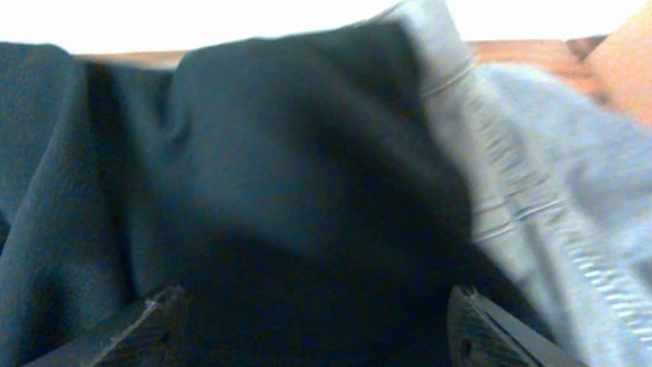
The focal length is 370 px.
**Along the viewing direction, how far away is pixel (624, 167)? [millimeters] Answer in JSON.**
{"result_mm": 163}

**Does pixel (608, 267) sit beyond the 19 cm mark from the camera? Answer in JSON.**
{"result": false}

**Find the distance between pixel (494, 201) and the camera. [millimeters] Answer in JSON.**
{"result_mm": 138}

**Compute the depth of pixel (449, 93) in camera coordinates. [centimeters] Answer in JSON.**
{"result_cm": 13.8}

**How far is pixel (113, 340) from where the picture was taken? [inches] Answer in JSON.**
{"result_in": 2.5}

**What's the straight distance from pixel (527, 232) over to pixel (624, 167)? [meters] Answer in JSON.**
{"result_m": 0.067}

